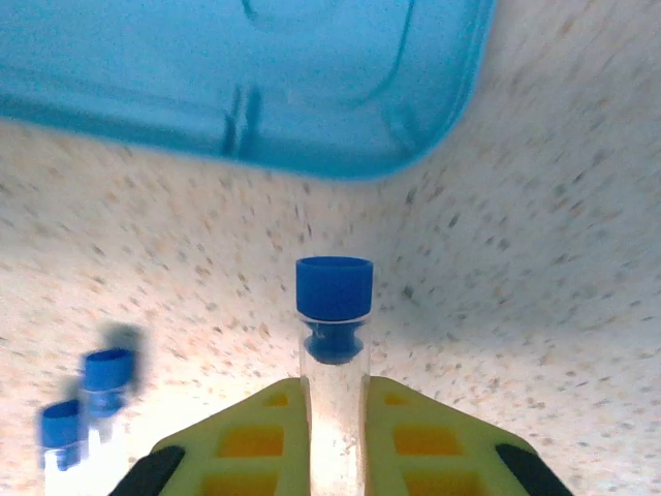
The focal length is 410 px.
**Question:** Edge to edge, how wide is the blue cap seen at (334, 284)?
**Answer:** About 1.5 cm.

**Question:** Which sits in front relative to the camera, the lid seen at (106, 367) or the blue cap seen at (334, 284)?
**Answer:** The blue cap is closest.

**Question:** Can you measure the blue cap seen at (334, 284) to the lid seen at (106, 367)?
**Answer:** The distance is about 9.8 cm.

